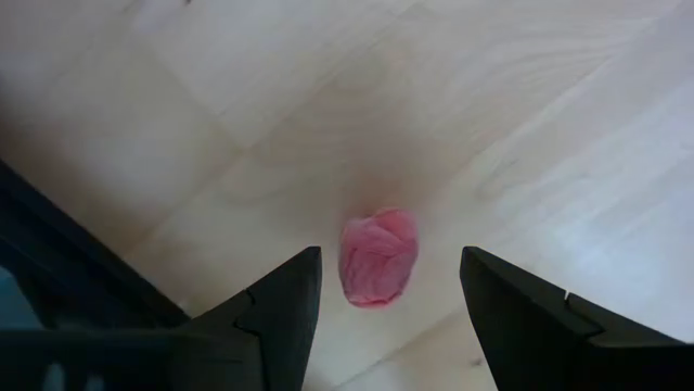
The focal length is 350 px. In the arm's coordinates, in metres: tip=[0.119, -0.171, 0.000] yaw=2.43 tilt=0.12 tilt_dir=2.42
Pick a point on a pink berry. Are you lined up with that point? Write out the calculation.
Pink berry: pixel (378, 257)
Going straight down, the gripper lands at: (382, 260)
Gap right in the picture ≈ -0.003 m
Gap up in the picture ≈ 0.007 m
Picture right, in the arm's axes = (cos(yaw), sin(yaw)) = (cos(2.43), sin(2.43)) = (-0.757, 0.653)
Picture up, in the arm's axes = (-sin(yaw), cos(yaw)) = (-0.653, -0.757)
Move = gap right · picture right + gap up · picture up = -0.003 · (-0.757, 0.653) + 0.007 · (-0.653, -0.757) = (-0.002, -0.007) m
Target = tip + move = (0.119, -0.171) + (-0.002, -0.007) = (0.117, -0.178) m
Length of the move = √((-0.002)² + (-0.007)²) = 0.007 m
Lined up (within 0.02 m)? 0.007 < 0.02, so yes
